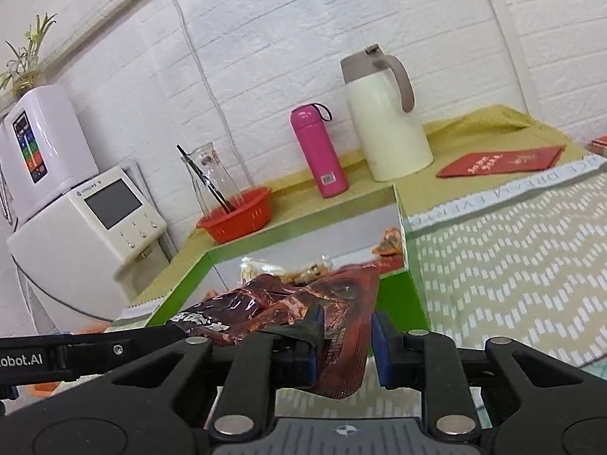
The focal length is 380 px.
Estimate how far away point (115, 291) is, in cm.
77.0
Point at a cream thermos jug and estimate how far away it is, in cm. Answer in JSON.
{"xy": [395, 145], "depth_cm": 70.8}
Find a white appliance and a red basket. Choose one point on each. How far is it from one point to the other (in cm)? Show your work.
White appliance: pixel (88, 253), depth ~ 73.5 cm
Red basket: pixel (251, 216), depth ~ 75.4 cm
Gap across the image ~ 42.1 cm
Depth gap = 75.4 - 73.5 = 1.9 cm
Distance = sqrt(gap across the image**2 + depth gap**2) = sqrt(42.1**2 + 1.9**2) = 42.1 cm
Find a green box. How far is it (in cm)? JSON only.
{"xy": [350, 228], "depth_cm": 47.1}
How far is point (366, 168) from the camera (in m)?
0.84
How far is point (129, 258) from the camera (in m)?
0.76
